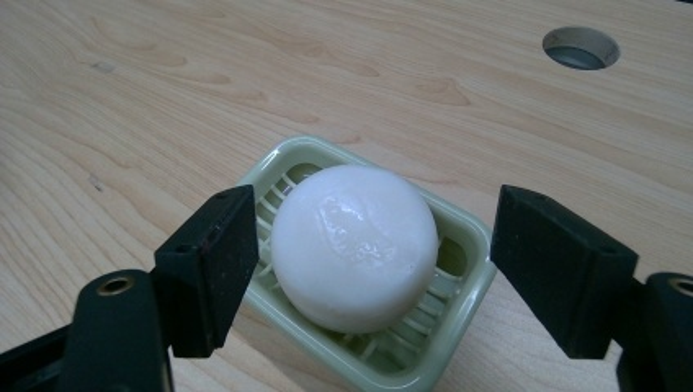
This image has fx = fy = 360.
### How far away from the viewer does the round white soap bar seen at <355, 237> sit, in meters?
0.131

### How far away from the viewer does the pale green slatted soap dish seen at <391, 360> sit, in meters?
0.133

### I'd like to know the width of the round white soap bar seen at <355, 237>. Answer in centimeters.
6.1

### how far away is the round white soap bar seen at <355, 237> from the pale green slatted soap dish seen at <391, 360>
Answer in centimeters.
4.8

